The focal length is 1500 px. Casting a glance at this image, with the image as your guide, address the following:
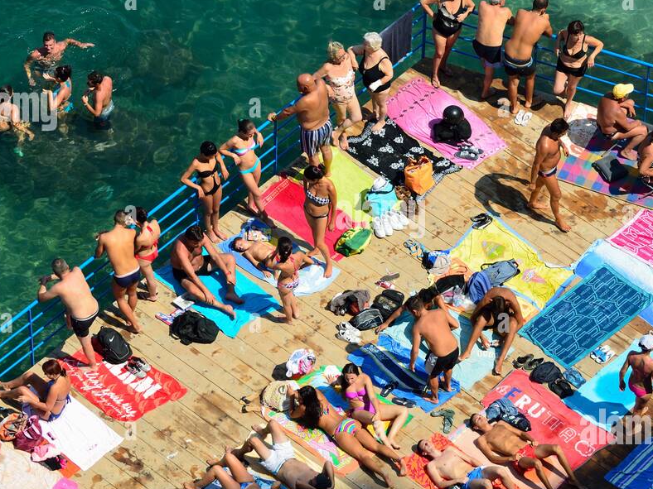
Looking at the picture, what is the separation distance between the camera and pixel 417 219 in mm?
24684

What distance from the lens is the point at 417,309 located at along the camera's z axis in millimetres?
21305

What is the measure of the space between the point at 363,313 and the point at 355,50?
198 inches

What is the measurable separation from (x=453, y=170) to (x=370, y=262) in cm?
253

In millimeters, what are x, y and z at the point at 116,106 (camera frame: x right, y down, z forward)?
(-4164, -2745, 29908)

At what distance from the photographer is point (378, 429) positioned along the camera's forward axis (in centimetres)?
2138

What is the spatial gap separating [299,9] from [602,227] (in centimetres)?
1042

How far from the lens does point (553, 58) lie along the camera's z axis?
3136 cm

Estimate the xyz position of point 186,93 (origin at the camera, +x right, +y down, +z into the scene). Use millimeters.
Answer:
(-2820, -3065, 30425)

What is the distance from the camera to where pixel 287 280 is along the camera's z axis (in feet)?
74.6

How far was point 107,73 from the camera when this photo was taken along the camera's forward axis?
30.5m

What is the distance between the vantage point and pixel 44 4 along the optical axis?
3185cm

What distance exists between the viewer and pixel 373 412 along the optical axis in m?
21.4

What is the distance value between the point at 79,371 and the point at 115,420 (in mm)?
1145

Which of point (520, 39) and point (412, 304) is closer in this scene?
point (412, 304)

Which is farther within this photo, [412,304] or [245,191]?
[245,191]

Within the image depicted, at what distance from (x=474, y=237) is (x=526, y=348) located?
2.44 m

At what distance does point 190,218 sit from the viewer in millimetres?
25400

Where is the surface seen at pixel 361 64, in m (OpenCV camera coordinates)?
(0.60, -3.08, 25.64)

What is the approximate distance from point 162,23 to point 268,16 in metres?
2.25
